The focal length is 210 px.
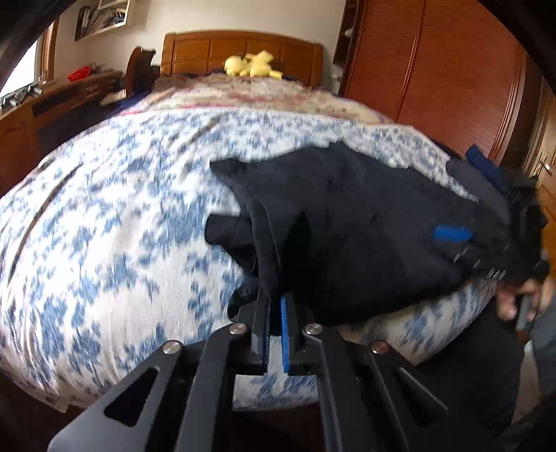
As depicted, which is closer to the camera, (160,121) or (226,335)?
(226,335)

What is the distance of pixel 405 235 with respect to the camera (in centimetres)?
18.9

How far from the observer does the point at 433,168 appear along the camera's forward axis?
0.550 m

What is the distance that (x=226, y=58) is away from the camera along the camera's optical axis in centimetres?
133.3

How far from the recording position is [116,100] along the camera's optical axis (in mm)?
942

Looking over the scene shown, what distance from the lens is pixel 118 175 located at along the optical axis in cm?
28.0

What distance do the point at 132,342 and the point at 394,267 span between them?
20.4 centimetres

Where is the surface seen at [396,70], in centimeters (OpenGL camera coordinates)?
(77.3, 102.9, -91.3)

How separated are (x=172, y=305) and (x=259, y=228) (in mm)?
84

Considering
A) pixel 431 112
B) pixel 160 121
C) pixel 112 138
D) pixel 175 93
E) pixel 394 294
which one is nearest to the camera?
pixel 394 294

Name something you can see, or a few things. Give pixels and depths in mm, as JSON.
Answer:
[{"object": "blue floral cover", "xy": [104, 226], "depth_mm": 183}, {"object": "large black garment", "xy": [348, 223], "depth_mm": 180}, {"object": "wooden headboard", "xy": [243, 49], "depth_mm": 1318}]

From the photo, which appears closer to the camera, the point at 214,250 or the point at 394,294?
the point at 394,294

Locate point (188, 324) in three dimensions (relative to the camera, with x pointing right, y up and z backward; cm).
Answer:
(-5.8, -6.2, -12.4)

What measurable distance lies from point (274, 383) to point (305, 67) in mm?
2176

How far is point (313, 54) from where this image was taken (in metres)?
1.481

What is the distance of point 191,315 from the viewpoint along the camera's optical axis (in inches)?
5.07

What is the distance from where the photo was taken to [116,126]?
0.474 m

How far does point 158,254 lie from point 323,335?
15.4 centimetres
